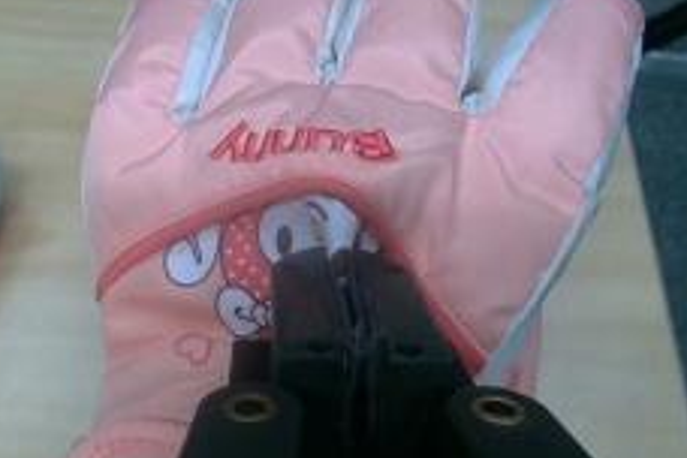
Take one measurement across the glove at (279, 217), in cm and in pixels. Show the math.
Actual size ≈ 10.9 cm
Endpoints: (84, 201), (577, 243)
Size in the image = √((577 - 84)² + (243 - 201)²) = 495 px
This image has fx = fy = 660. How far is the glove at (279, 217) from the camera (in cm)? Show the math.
Distance = focal length × actual size / size in the image = 660 × 10.9 / 495 = 14.5 cm
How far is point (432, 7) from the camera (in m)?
0.156
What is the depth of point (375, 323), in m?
0.088
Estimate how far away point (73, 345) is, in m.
0.223
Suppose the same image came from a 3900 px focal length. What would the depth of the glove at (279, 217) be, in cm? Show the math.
Distance = focal length × actual size / size in the image = 3900 × 10.9 / 495 = 85.9 cm
